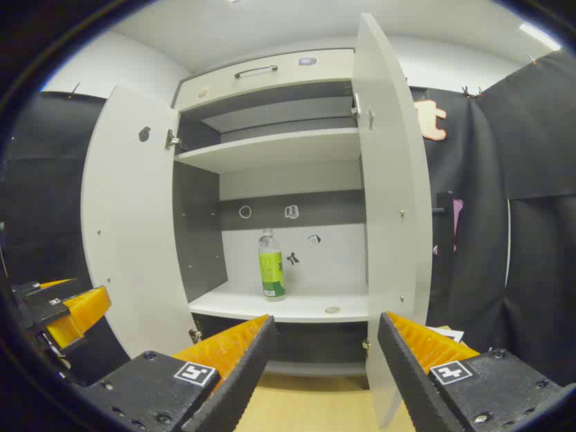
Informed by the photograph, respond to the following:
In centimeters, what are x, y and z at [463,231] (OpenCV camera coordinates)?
(79.4, 6.5, 77.7)

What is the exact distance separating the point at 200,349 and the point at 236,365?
2.5 centimetres

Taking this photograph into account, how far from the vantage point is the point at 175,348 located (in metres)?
0.40

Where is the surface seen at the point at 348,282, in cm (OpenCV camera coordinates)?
(19.3, 24.4, 66.8)

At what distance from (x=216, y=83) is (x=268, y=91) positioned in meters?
0.15

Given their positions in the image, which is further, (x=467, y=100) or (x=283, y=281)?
(x=467, y=100)

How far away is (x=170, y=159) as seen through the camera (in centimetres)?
49.2

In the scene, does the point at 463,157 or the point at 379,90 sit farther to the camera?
the point at 463,157

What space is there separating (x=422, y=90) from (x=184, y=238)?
1.33m

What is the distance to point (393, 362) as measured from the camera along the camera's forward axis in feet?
0.28

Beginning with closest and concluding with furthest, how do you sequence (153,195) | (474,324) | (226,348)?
(226,348), (153,195), (474,324)

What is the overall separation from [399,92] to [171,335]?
0.64 metres

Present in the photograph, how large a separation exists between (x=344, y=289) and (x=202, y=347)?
1.892 ft

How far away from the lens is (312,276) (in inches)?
28.00

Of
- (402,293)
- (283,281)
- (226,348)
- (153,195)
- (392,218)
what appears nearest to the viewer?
(226,348)

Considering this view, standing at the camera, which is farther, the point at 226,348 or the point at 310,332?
the point at 310,332

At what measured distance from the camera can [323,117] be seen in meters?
0.69

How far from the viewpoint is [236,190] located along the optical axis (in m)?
0.77

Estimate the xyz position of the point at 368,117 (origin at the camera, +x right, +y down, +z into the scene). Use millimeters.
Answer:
(123, -184, 311)

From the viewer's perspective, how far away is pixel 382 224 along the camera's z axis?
0.28 metres

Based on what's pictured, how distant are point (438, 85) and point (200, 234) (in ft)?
4.70

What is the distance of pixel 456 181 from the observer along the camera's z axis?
2.610 ft

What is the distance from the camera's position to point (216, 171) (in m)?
0.73
